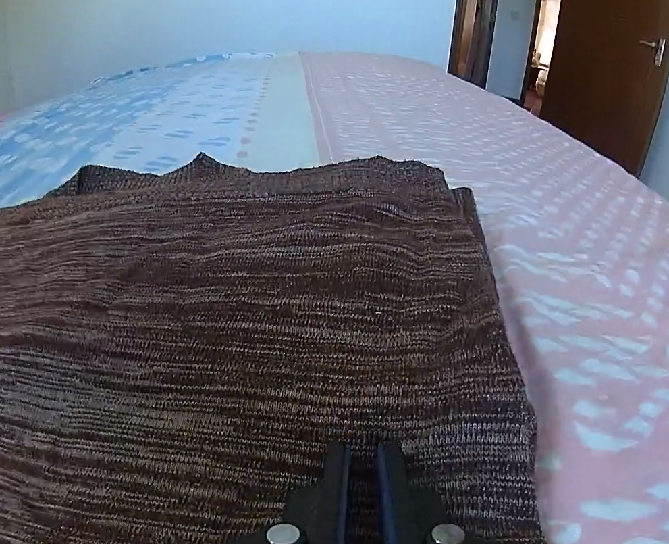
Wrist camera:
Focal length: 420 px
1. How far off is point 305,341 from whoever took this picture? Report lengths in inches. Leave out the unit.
5.5
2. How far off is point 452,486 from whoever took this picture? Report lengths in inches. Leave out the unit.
3.7
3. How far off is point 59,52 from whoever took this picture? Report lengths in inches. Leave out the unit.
61.2
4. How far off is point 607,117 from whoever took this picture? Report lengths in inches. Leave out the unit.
69.2
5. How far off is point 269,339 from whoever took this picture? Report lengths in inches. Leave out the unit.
5.6
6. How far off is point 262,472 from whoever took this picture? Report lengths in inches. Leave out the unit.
4.0
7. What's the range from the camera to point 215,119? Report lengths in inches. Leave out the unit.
15.8
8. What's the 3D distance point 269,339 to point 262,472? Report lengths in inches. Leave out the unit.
2.0
